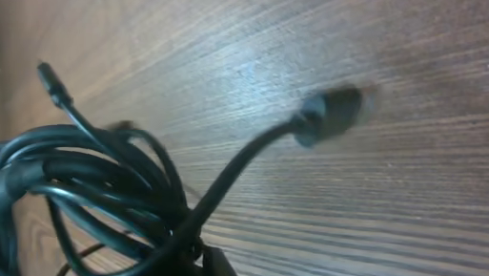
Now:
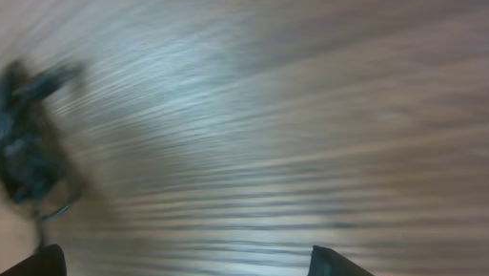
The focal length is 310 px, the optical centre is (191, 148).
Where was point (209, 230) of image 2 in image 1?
[409, 271]
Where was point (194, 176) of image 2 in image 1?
[404, 208]
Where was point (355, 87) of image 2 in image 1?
out of view
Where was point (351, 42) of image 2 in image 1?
out of view
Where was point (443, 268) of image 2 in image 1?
out of view
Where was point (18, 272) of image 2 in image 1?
on the gripper
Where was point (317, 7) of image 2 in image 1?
out of view
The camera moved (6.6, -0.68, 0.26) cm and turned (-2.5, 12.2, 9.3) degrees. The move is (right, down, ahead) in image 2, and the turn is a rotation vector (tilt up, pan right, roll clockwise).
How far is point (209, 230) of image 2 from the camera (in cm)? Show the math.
Same point in image 1: (409, 271)
Lens distortion: small
Corrected for the turn = (409, 271) rotated by (2.5, -12.2, -9.3) degrees = (333, 215)
Disparity in x = 333 - 209 = 124 px
Pixels from centre = 333 - 191 = 142 px
Depth = (focal length × move right - pixels from centre × move ahead) / disparity = (310 × 6.6 - 142 × 0.26) / 124 = (2046 - 36.92) / 124 = 2009.08 / 124 = 16.2 cm
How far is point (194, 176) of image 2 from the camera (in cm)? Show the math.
Same point in image 1: (404, 208)
Lens distortion: small
Corrected for the turn = (404, 208) rotated by (2.5, -12.2, -9.3) degrees = (322, 162)
Disparity in x = 322 - 194 = 128 px
Pixels from centre = 322 - 191 = 131 px
Depth = (focal length × move right - pixels from centre × move ahead) / disparity = (310 × 6.6 - 131 × 0.26) / 128 = (2046 - 34.06) / 128 = 2011.94 / 128 = 15.7 cm
